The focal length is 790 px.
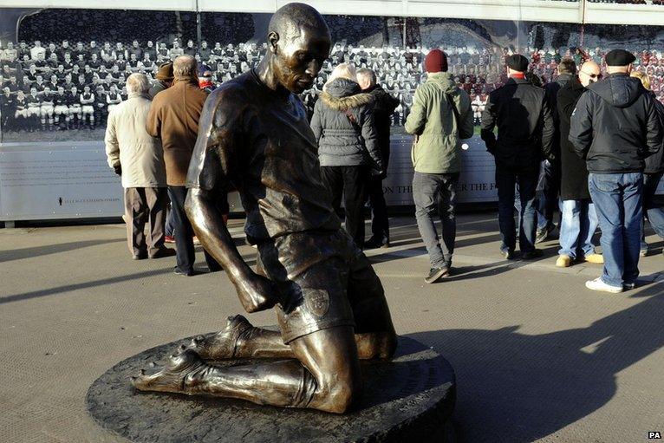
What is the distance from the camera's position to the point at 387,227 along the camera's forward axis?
8719 millimetres

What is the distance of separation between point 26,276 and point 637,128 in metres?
5.67

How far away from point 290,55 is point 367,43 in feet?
25.3

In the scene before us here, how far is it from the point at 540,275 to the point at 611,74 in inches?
73.8

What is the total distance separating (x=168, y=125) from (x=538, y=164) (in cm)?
357

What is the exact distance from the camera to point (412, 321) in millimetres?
5766

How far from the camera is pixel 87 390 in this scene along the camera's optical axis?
4062 mm

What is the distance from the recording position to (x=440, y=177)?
278 inches

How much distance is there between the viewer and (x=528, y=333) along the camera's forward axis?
5.39 m

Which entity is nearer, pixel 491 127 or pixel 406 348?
pixel 406 348

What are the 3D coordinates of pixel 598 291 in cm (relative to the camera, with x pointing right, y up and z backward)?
(219, -58, -648)

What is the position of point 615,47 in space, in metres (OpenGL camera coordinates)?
(4.09, 2.52, -11.39)

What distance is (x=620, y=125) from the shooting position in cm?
632

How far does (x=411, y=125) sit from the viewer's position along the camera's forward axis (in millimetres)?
7109

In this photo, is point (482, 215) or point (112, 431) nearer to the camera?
point (112, 431)

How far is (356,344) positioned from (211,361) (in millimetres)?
771

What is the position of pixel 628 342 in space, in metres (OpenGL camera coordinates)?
(1.94, -0.79, -5.16)

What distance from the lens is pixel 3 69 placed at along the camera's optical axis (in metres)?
9.95

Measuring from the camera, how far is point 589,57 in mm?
11336

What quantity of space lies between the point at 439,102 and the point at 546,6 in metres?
5.00

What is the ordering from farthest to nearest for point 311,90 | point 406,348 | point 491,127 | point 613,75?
point 311,90, point 491,127, point 613,75, point 406,348

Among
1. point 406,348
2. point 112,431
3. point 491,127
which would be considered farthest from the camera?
point 491,127

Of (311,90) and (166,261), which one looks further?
(311,90)
